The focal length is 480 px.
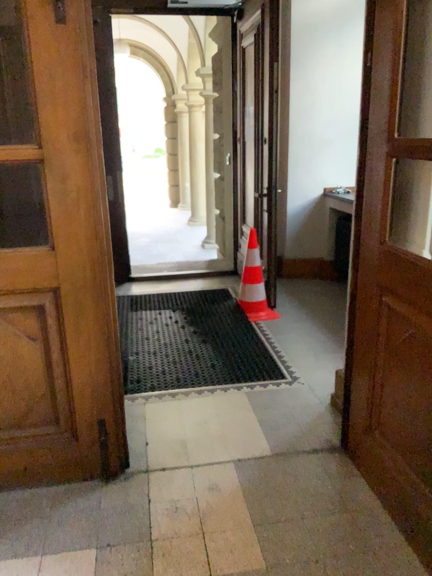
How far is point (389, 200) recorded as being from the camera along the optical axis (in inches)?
77.9

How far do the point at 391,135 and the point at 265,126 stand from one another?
2316 millimetres

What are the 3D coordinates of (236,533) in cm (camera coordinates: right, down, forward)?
(8, 97, 187)

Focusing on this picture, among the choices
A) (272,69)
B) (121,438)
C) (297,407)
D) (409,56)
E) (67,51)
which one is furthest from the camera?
(272,69)

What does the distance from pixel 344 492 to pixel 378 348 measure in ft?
2.11

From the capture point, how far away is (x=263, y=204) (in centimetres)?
418

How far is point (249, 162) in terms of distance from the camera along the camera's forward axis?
4172mm

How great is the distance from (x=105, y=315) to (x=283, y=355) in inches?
66.8

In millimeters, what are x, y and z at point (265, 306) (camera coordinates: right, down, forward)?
(424, 205, 4070)

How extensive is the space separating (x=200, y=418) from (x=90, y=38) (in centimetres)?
189

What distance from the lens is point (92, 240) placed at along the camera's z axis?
6.06 feet

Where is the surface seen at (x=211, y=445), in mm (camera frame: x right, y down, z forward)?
(-18, 811, 2396)

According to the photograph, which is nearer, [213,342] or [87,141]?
[87,141]

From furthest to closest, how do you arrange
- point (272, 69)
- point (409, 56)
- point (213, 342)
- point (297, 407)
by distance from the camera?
point (272, 69) > point (213, 342) > point (297, 407) > point (409, 56)

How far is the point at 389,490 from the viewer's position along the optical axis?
189cm

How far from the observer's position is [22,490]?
6.90ft

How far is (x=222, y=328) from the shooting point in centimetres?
386

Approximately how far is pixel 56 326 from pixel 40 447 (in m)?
0.57

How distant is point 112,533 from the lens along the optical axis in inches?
73.8

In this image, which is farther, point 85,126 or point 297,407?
point 297,407

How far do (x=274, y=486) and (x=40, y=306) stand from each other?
1248 millimetres

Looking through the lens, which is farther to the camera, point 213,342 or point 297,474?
point 213,342

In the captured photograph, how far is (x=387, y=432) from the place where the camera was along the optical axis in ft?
6.23
